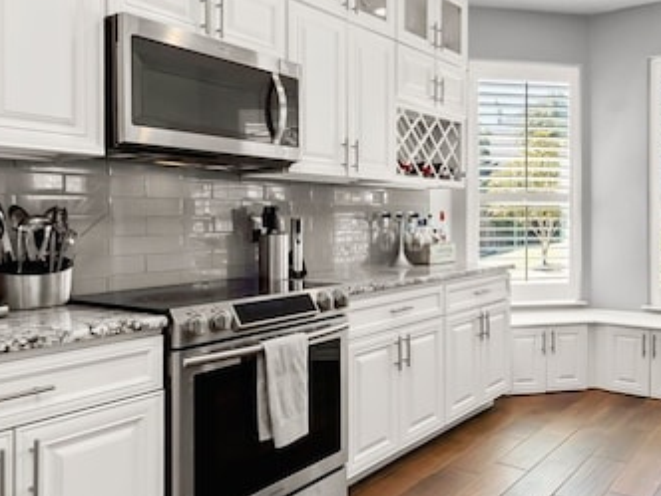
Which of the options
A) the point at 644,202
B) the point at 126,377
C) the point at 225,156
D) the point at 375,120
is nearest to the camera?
the point at 126,377

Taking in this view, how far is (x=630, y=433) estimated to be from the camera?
3.36m

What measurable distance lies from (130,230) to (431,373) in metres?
1.61

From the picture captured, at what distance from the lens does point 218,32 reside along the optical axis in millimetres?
2506

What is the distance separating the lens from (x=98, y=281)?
2572 mm

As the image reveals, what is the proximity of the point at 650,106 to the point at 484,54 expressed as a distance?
1.30 m

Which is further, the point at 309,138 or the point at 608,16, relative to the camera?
the point at 608,16

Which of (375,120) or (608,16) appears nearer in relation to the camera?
(375,120)

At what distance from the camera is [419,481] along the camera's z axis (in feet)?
9.66

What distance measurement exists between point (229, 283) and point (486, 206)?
2.35 metres

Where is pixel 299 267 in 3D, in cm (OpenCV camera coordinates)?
(-13, 9, 304)

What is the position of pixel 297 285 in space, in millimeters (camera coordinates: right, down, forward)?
(-118, 157, 2676)

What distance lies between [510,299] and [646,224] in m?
1.23

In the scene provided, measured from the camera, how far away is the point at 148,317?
6.69 ft

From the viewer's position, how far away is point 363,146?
3168 millimetres

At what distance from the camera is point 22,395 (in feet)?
5.85

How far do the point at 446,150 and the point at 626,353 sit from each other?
1917 millimetres

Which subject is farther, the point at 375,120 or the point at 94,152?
the point at 375,120

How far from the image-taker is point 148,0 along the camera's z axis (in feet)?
7.59

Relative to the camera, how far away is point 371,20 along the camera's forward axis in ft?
10.4

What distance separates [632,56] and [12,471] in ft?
14.6

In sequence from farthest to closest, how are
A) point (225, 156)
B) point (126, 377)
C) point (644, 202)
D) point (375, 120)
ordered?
point (644, 202) > point (375, 120) > point (225, 156) > point (126, 377)

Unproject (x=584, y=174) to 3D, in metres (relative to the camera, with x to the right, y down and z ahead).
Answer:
(1.99, -0.58, 4.52)
